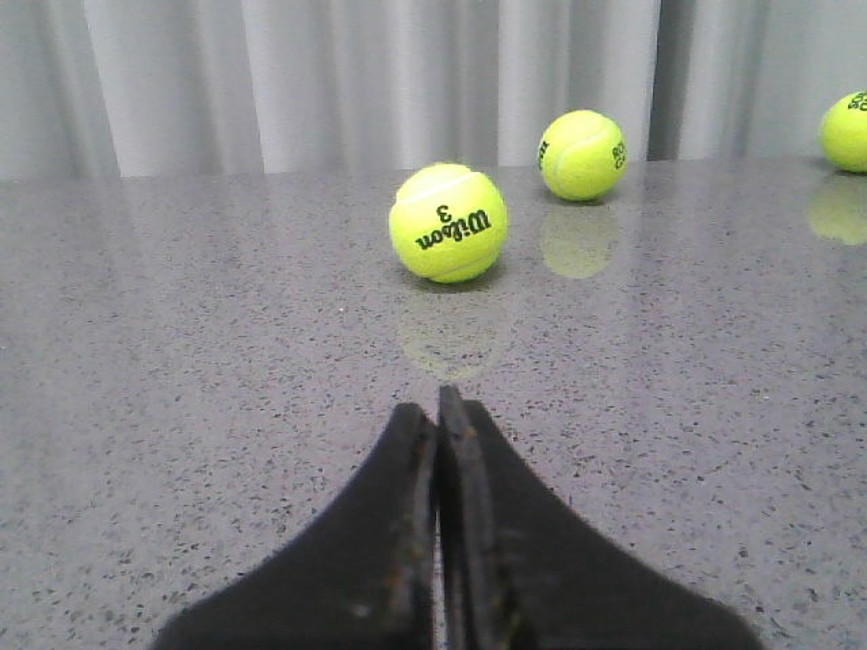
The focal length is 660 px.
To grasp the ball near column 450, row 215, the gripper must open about 6.5 centimetres.
